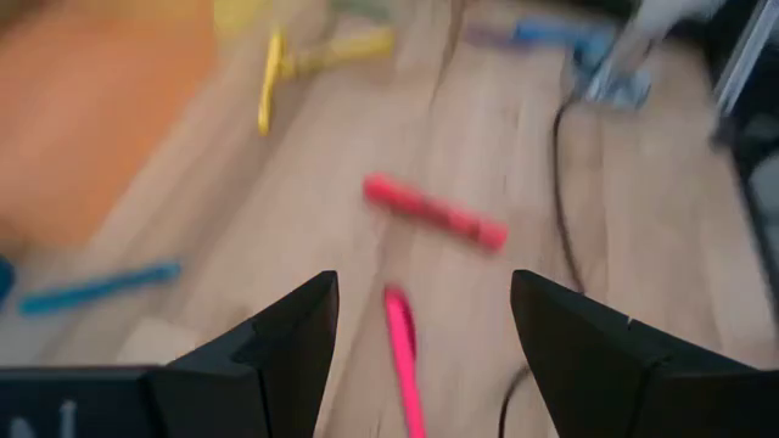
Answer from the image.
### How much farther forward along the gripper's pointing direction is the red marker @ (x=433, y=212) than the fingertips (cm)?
20.2

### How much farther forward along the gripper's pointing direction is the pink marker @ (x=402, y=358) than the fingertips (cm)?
11.8

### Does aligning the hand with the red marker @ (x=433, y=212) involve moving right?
Yes.

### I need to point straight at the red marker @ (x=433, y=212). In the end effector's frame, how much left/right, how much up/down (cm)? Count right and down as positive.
(2.2, 4.4)

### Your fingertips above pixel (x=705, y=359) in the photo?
Yes.

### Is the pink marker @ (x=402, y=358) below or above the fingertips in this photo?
Below.

